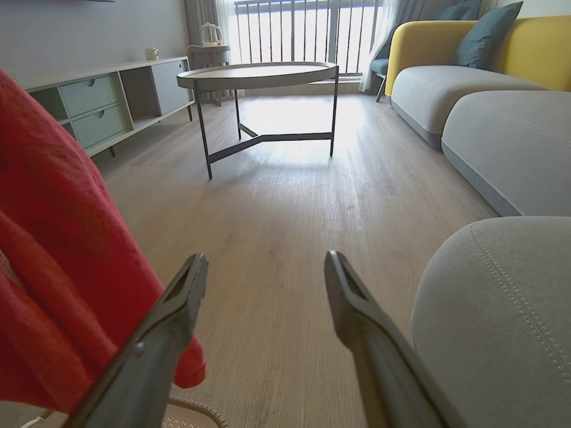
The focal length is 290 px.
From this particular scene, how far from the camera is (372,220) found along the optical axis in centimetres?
107.3

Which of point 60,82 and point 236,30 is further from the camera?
point 236,30

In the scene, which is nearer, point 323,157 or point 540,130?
point 540,130

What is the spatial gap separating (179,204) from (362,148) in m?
1.064

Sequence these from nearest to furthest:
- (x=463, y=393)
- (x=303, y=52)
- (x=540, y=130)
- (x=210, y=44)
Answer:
(x=463, y=393) < (x=540, y=130) < (x=210, y=44) < (x=303, y=52)

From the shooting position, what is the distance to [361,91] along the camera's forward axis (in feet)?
10.646

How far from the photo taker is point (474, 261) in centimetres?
40.0

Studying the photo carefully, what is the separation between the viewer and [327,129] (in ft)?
6.738

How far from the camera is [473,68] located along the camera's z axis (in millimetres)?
1972

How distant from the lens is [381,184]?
131.4 centimetres

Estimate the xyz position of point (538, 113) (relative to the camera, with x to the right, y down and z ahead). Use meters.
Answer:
(0.784, -0.313, 0.940)

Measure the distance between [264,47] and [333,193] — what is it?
2.753m

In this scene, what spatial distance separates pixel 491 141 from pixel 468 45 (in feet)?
4.816

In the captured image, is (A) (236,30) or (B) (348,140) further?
(A) (236,30)

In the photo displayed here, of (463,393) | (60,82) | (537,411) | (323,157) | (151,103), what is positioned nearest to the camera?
(537,411)

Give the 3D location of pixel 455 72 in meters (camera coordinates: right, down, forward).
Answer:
(1.001, -0.836, 1.775)

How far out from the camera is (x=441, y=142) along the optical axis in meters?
1.568

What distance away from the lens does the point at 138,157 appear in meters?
1.780

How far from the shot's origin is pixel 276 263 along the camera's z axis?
89.6 cm

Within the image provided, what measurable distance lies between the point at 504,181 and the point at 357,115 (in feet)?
5.141

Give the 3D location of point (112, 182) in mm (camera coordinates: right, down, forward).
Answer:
(-904, -167, 1470)

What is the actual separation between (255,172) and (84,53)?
133.3cm

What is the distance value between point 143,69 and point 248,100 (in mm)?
1437
